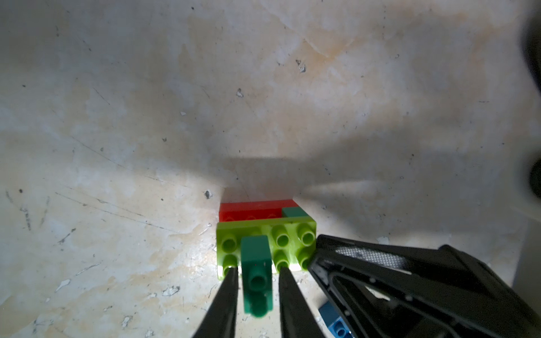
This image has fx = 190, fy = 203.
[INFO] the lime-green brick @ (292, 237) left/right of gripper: right
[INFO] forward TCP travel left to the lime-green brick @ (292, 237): 2.6 cm
